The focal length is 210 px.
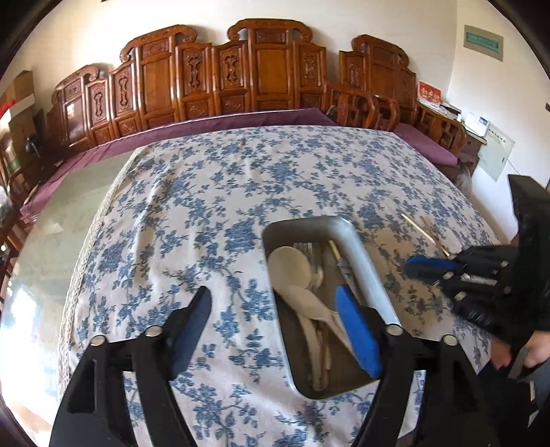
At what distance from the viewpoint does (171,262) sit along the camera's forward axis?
0.286 m

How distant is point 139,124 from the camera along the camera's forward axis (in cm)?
101.0

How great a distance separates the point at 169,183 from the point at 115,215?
141mm

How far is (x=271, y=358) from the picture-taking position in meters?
0.206

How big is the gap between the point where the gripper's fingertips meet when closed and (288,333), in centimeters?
12.6

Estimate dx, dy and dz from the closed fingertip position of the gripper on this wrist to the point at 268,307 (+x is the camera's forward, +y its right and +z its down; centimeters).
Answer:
(11.8, -0.7, 5.6)

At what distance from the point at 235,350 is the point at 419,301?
0.263 metres

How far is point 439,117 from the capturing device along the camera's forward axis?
0.987 meters

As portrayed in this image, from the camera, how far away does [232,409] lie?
0.536 feet

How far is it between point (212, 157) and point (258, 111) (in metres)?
0.863

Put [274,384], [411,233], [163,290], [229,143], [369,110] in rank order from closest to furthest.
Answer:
[274,384] < [163,290] < [411,233] < [229,143] < [369,110]

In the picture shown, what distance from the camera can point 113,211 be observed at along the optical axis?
36.0 cm

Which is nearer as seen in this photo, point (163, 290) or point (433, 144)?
point (163, 290)

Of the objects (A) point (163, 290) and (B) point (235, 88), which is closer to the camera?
(A) point (163, 290)

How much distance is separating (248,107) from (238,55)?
0.361 metres

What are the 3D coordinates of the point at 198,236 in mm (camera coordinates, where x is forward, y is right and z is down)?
(320, -121, 4)

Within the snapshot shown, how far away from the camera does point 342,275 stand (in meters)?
0.278

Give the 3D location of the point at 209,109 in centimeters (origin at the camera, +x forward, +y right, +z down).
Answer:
(107.6, -39.7, -75.5)

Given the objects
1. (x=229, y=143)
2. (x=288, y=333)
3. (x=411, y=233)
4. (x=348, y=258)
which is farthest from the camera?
(x=229, y=143)

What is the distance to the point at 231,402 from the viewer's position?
0.554 ft

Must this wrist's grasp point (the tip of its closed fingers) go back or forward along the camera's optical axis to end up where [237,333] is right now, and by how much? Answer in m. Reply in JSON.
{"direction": "forward", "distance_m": 0.094}

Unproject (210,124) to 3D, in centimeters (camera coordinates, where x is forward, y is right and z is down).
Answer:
(98.5, -34.3, -58.3)

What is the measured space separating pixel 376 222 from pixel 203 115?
119.4 centimetres

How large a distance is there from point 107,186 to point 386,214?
2.220 ft

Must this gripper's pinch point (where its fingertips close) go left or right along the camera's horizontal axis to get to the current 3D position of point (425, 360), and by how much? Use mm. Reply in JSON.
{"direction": "right", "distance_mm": 61}

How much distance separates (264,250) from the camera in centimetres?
24.4

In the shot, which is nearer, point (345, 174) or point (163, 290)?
point (163, 290)
